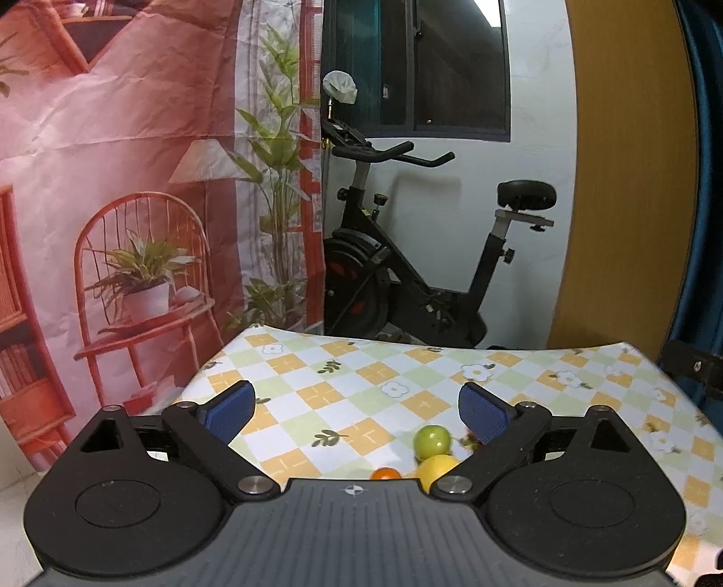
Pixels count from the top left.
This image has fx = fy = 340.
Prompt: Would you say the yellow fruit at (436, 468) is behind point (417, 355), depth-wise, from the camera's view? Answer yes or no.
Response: no

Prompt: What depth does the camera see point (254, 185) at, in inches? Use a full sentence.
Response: In camera coordinates, point (254, 185) has a depth of 39.3 in.

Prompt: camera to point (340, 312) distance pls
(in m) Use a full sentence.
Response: The estimated depth of point (340, 312) from the camera is 1.474 m.

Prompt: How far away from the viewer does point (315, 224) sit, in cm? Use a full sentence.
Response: Point (315, 224) is at a depth of 126.5 cm.

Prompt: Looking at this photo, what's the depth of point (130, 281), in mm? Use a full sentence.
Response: Point (130, 281) sits 716 mm from the camera.

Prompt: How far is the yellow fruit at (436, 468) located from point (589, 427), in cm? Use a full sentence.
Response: The 3D distance between the yellow fruit at (436, 468) and point (589, 427) comes to 26.9 cm.

